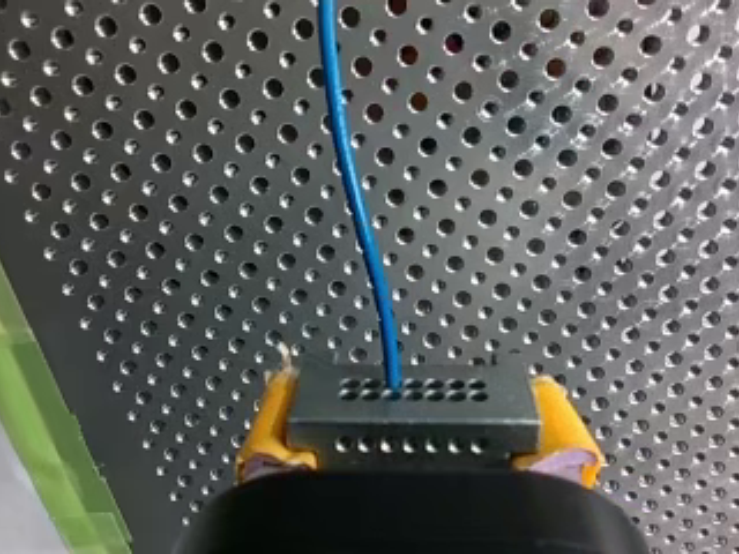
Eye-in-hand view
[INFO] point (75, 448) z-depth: 0.403 meters
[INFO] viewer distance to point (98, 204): 0.336 meters
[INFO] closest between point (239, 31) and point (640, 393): Point (239, 31)
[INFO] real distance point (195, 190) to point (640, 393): 0.256 meters
